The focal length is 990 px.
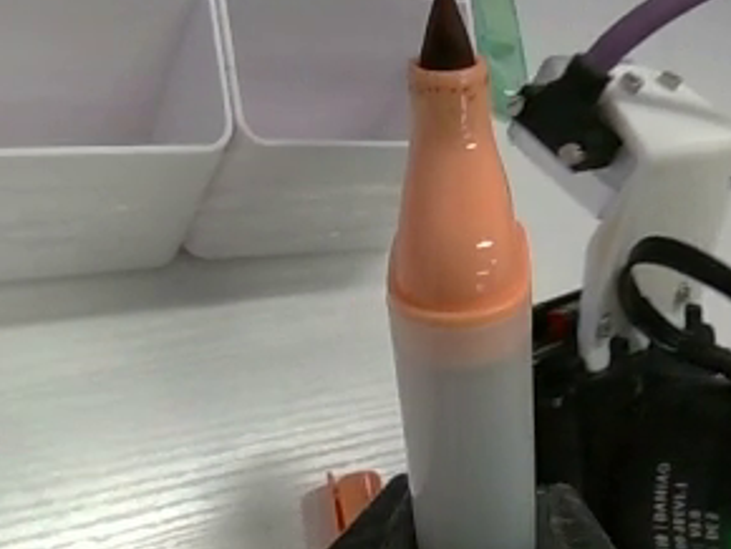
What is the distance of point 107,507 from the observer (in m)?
0.311

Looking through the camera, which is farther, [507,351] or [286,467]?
[286,467]

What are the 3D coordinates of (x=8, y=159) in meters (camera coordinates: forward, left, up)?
(0.284, 0.093, 0.029)

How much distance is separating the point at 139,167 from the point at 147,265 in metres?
0.061

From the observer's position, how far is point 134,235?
338 mm

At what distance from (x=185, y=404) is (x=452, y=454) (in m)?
0.250

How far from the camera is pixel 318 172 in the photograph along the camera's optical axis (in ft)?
1.110

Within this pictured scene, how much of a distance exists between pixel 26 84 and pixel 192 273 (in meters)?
0.081

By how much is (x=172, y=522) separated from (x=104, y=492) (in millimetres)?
22

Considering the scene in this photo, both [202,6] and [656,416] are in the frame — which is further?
[202,6]

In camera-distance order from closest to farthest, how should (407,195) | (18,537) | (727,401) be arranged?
(407,195), (727,401), (18,537)

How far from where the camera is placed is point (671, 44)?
0.572m

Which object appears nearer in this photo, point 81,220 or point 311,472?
point 81,220

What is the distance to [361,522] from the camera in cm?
11.5

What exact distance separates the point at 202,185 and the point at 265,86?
2.19 inches

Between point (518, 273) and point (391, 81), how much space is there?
30.0cm

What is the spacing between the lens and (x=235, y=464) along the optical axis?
33.4cm

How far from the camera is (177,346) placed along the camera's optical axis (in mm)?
350

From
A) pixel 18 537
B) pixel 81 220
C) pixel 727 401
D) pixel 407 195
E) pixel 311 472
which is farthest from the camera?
pixel 311 472

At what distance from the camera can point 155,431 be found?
33.0 cm

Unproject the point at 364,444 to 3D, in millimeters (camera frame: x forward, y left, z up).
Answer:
(355, 0, -61)

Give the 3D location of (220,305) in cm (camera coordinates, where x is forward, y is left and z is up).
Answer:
(36.5, 5.0, -1.2)

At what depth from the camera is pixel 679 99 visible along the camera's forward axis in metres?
0.230
